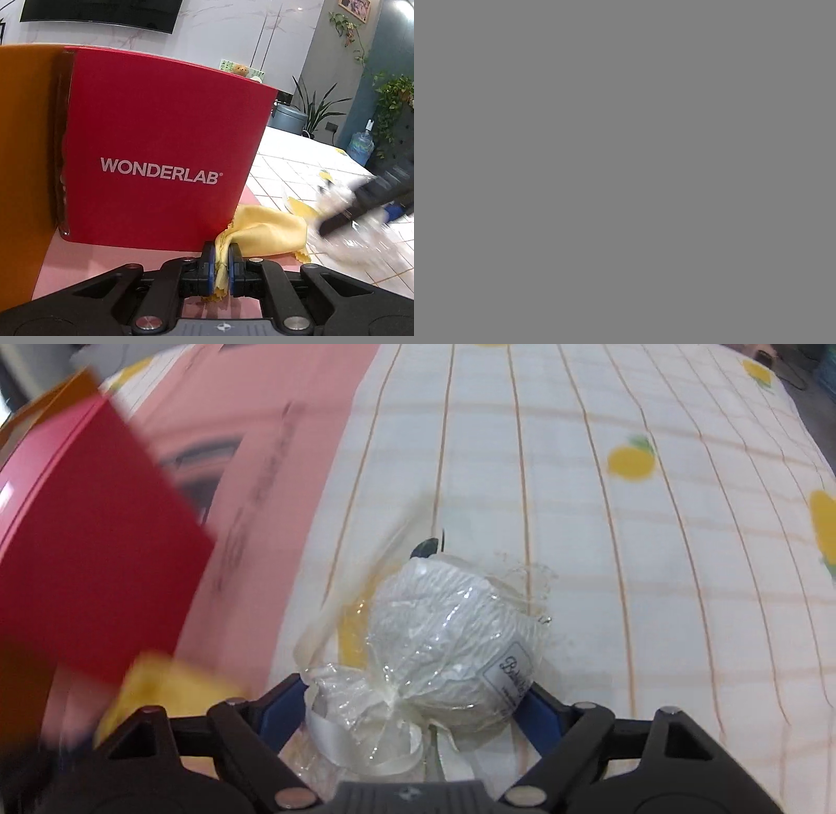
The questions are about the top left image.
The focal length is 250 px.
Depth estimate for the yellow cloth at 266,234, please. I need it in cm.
16.1cm
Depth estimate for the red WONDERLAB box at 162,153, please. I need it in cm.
13.4cm
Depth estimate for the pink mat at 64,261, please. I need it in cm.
13.4cm
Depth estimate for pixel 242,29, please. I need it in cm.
174.7cm
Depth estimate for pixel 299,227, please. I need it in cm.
18.5cm
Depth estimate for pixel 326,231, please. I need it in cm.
19.4cm
